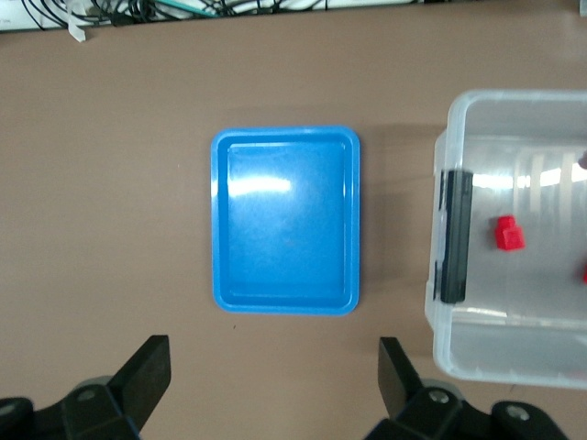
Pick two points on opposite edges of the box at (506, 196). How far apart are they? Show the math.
Real size ≈ 38.0 cm
Endpoints: (506, 91), (506, 381)
Size in the image = 381 - 91 = 290 px
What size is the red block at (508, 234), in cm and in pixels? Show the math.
Real size ≈ 5.9 cm
Endpoints: (506, 215), (511, 250)
Size in the image = sqrt((511 - 506)^2 + (250 - 215)^2) = 35 px
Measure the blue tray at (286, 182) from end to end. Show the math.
Real size ≈ 32.8 cm
Endpoints: (285, 127), (285, 313)
Size in the image = 313 - 127 = 186 px
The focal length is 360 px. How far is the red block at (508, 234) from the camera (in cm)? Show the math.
Distance from the camera = focal length * real size / size in the image = 360 * 5.9 / 35 = 60.7 cm
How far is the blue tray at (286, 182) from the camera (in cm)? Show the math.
Distance from the camera = focal length * real size / size in the image = 360 * 32.8 / 186 = 63.5 cm
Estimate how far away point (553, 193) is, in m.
0.610
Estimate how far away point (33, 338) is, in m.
0.715
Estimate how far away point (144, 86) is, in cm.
66.8
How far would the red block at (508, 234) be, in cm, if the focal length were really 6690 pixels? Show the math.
Distance from the camera = focal length * real size / size in the image = 6690 * 5.9 / 35 = 1127.7 cm
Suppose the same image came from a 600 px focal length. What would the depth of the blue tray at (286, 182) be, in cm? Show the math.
Distance from the camera = focal length * real size / size in the image = 600 * 32.8 / 186 = 105.8 cm
